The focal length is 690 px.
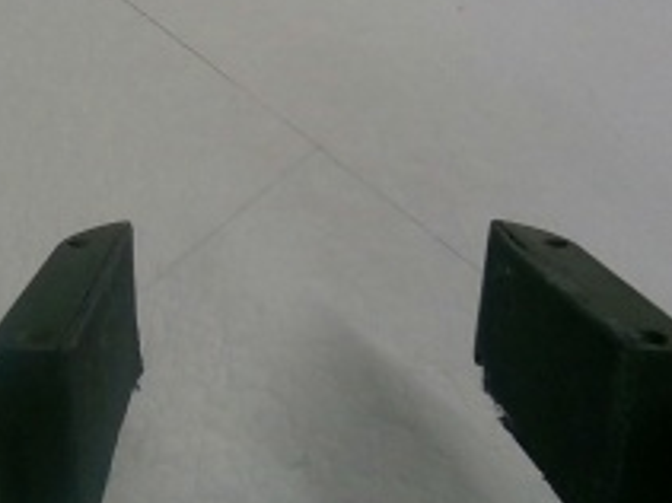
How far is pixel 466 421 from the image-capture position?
13.7 centimetres

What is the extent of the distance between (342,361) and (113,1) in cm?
12.2

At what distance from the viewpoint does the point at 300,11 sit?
0.618ft

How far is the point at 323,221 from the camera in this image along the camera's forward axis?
0.512ft

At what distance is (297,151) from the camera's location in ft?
0.542

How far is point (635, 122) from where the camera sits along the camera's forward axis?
0.175 m

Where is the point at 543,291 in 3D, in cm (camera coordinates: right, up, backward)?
(2.4, -0.5, -8.5)

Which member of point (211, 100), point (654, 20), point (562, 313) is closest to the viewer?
point (562, 313)

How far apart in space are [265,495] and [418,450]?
30 mm

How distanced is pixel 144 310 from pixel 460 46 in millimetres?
106

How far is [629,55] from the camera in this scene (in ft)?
0.609

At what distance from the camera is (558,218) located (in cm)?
16.0

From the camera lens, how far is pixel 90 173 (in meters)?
0.159

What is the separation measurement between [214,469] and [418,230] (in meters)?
0.067

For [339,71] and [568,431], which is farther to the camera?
[339,71]

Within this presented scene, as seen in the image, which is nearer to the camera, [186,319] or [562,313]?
[562,313]

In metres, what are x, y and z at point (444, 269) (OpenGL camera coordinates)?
(0.023, -0.004, -0.152)

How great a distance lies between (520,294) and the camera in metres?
0.090

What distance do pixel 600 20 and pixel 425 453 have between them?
0.414 ft

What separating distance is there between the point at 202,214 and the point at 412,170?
0.050 m

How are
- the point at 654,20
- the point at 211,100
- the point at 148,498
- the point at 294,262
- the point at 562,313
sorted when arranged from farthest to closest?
the point at 654,20, the point at 211,100, the point at 294,262, the point at 148,498, the point at 562,313

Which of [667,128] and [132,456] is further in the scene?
[667,128]

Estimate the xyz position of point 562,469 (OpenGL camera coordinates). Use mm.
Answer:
(26, -25, -84)
